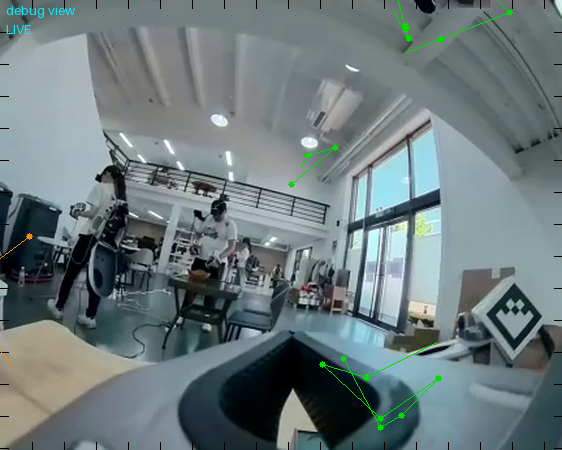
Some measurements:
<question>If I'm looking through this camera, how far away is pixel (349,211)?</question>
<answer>Its depth is about 5.85 m.</answer>
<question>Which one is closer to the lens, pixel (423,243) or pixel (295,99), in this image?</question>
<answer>Pixel (423,243), by the look of it.</answer>
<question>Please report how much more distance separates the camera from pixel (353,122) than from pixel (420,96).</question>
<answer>I'd say 3.96 m.</answer>
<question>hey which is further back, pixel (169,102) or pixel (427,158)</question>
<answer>Probably pixel (169,102).</answer>
